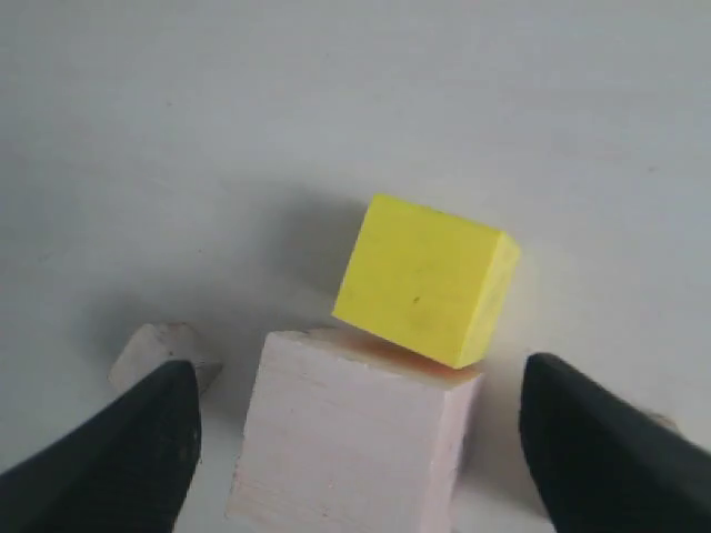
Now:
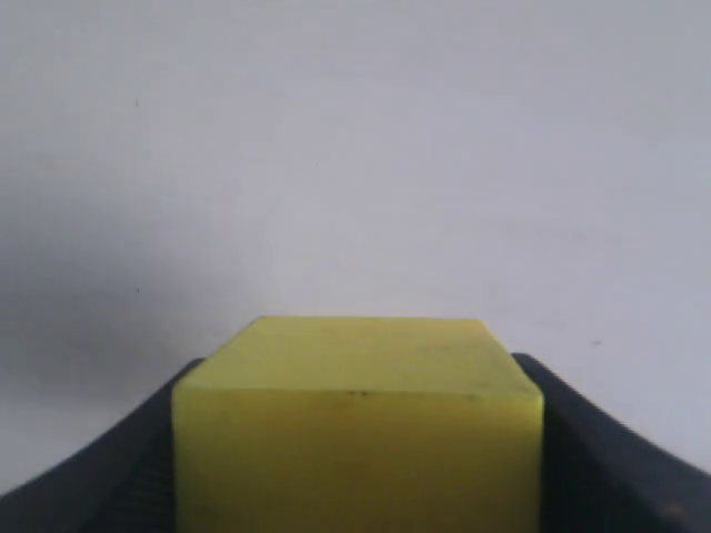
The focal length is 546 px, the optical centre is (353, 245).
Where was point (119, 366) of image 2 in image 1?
[319, 204]
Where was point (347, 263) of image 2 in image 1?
[458, 127]
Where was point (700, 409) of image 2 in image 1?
out of view
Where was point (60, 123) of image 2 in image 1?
[288, 61]
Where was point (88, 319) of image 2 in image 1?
[302, 176]
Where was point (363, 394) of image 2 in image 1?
moved
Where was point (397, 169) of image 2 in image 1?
[494, 57]
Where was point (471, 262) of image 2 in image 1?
[549, 116]
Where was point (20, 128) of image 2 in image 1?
[268, 67]
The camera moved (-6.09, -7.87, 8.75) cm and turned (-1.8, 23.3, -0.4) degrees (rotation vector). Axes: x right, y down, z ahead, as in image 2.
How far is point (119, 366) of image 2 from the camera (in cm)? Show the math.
In image 1: (319, 204)
Lens distortion: small
Without the rotation = (319, 204) rotated by (1.8, -23.3, 0.4) degrees = (76, 179)
Parallax in y = 179 - 366 = -187 px
Pixels from centre = 179 - 245 = -66 px
Depth = (focal length × move down - pixels from centre × move ahead) / parallax = (546 × (-7.87) - (-66) × 8.75) / (-187) = (-4297.02 - (-577.5)) / (-187) = -3719.52 / (-187) = 19.9 cm
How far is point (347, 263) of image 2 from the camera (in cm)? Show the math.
In image 1: (458, 127)
Lens distortion: small
Without the rotation = (458, 127) rotated by (1.8, -23.3, 0.4) degrees = (234, 108)
Parallax in y = 108 - 263 = -155 px
Pixels from centre = 108 - 245 = -137 px
Depth = (focal length × move down - pixels from centre × move ahead) / parallax = (546 × (-7.87) - (-137) × 8.75) / (-155) = (-4297.02 - (-1198.75)) / (-155) = -3098.27 / (-155) = 20.0 cm
